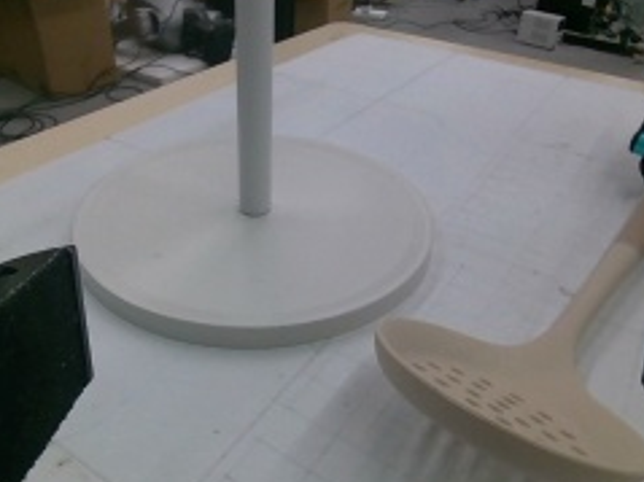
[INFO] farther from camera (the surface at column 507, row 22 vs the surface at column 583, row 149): the surface at column 507, row 22
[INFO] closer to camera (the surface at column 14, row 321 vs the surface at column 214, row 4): the surface at column 14, row 321
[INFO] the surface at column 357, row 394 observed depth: 24.6 cm
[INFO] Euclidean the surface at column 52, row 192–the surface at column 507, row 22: 348.9 cm
